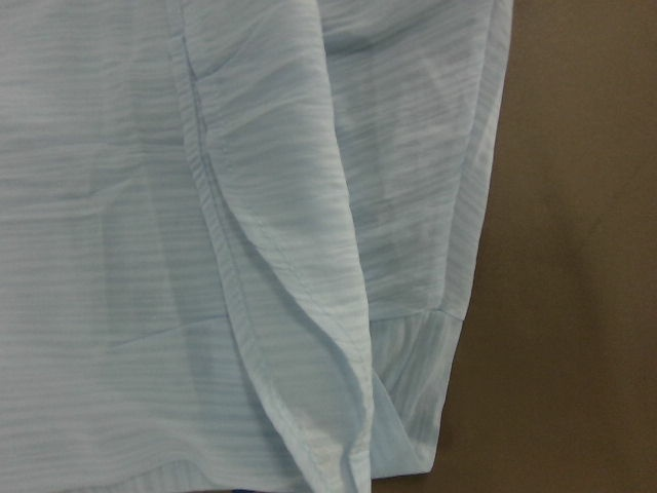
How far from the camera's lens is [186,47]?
0.215 meters

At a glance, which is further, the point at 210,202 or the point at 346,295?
the point at 210,202

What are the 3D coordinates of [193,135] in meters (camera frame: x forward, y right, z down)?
(0.209, -0.060, -0.048)

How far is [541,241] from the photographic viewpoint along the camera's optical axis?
0.624 ft

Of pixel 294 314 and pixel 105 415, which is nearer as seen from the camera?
pixel 294 314

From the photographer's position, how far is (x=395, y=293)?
19.1 centimetres

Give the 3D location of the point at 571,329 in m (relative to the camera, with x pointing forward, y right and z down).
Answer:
(0.185, 0.094, 0.033)

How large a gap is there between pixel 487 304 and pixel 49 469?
0.195 metres

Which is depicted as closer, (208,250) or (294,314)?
(294,314)

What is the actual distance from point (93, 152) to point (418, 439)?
0.188 m

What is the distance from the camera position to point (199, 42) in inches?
8.45

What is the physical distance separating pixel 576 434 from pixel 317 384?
0.102 meters

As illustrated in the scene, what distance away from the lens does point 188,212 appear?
20.7cm

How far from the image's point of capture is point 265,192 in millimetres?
202

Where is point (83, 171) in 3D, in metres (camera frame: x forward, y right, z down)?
(0.216, -0.112, -0.034)

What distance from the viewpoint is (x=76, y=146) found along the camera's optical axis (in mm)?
218

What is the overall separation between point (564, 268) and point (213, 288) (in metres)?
0.144

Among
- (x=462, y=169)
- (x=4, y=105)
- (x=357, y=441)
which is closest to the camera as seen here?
(x=357, y=441)

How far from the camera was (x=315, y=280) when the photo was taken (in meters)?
0.188

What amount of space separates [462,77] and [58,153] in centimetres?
18.3

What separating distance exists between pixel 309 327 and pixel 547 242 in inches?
3.96

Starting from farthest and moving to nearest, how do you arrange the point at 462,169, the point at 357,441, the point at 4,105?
the point at 4,105 > the point at 462,169 > the point at 357,441

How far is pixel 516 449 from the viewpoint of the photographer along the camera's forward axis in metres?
0.184
